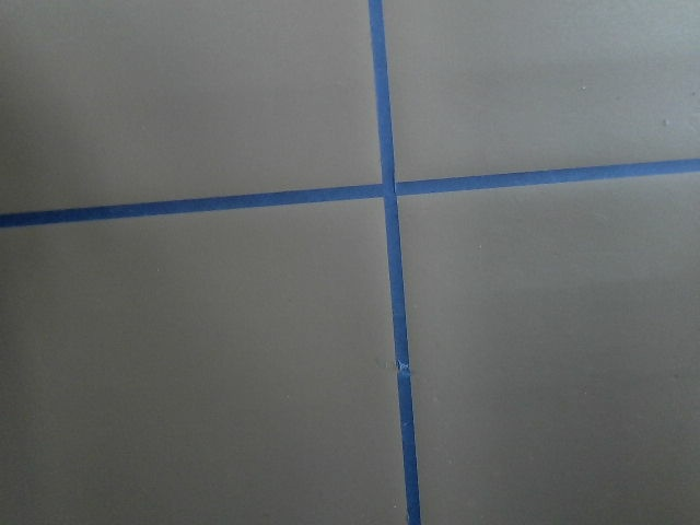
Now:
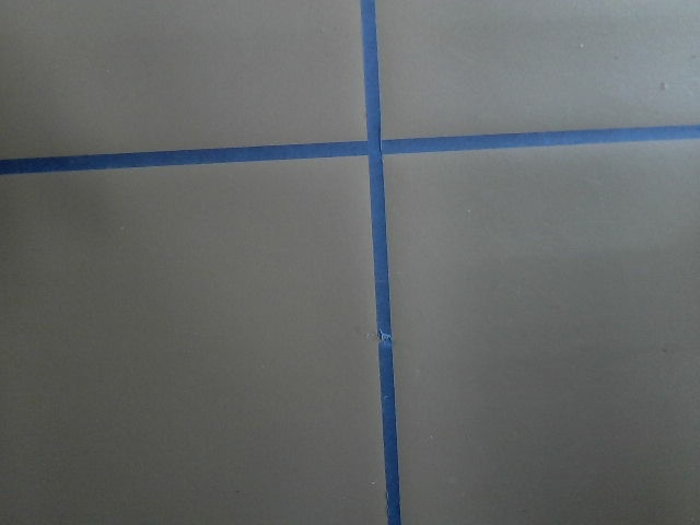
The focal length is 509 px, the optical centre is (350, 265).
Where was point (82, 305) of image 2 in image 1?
[121, 342]
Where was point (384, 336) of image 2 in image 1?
[402, 366]
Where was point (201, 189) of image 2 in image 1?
[229, 233]
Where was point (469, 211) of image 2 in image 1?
[481, 247]
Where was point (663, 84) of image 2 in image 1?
[664, 121]
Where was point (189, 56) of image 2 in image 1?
[216, 111]
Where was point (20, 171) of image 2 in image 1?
[63, 220]
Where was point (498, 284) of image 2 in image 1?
[510, 315]
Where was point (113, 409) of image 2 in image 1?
[149, 439]
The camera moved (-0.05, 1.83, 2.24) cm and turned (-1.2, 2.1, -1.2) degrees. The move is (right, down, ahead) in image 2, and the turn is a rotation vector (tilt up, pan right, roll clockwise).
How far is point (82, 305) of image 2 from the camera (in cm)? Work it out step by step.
Match in image 1: (121, 342)
Lens distortion: small
Without the rotation = (121, 342) rotated by (1.2, -2.1, 1.2) degrees = (97, 327)
Shift in y = 327 - 305 = 22 px
Pixels from centre = 327 - 265 = 62 px
Depth = (focal length * move down - pixels from centre * move ahead) / shift = (509 * 1.83 - 62 * 2.24) / 22 = (931.47 - 138.88) / 22 = 792.59 / 22 = 36.0 cm
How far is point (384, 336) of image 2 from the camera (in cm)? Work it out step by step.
Match in image 1: (402, 366)
Lens distortion: small
Without the rotation = (402, 366) rotated by (1.2, -2.1, 1.2) degrees = (381, 356)
Shift in y = 356 - 336 = 20 px
Pixels from centre = 356 - 265 = 91 px
Depth = (focal length * move down - pixels from centre * move ahead) / shift = (509 * 1.83 - 91 * 2.24) / 20 = (931.47 - 203.84) / 20 = 727.63 / 20 = 36.4 cm
